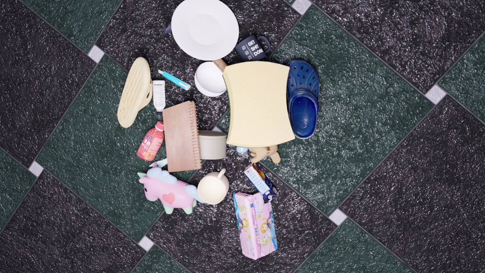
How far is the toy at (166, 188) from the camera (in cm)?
118.4
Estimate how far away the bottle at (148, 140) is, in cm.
119.2
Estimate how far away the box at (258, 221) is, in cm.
121.4
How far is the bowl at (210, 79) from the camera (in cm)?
111.7
